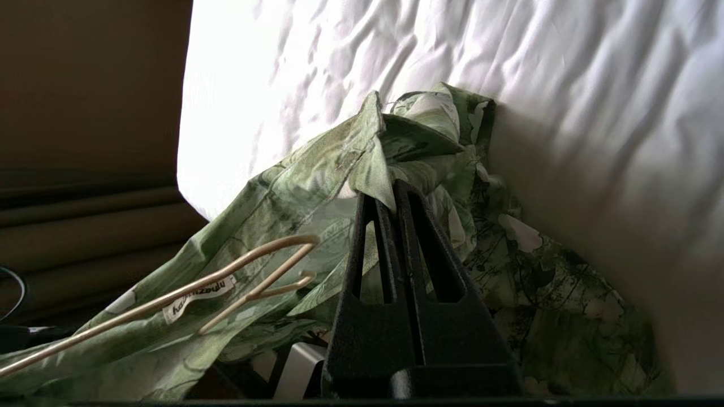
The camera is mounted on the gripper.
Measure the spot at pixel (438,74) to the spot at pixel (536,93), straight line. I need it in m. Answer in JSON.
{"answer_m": 0.101}
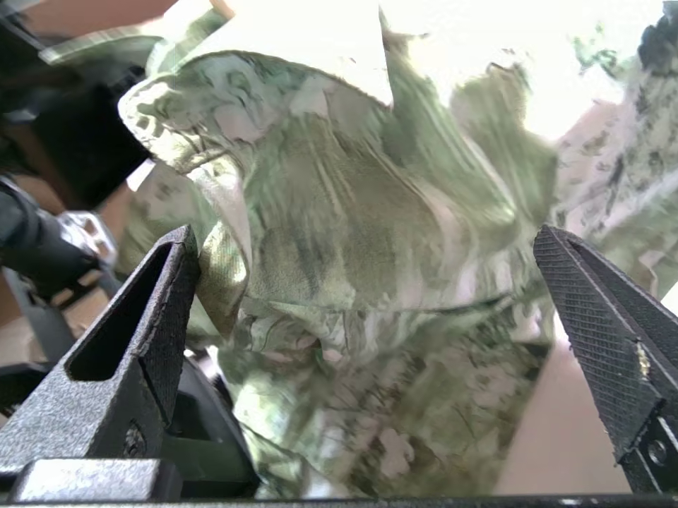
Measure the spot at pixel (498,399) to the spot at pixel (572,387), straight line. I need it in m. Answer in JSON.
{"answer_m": 0.069}
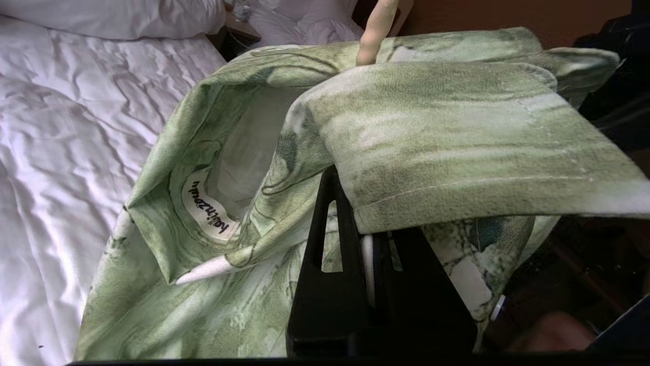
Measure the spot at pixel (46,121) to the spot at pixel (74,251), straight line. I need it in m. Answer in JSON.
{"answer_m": 0.251}
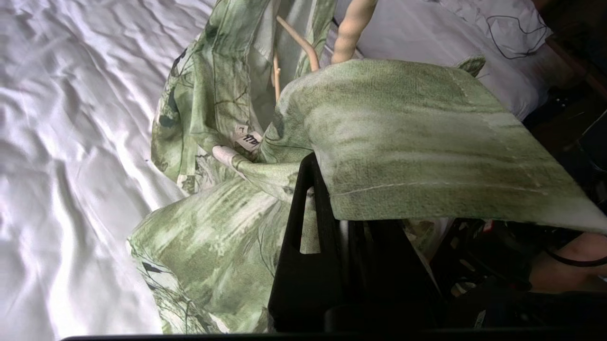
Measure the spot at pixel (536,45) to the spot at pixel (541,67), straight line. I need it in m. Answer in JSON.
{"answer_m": 0.091}
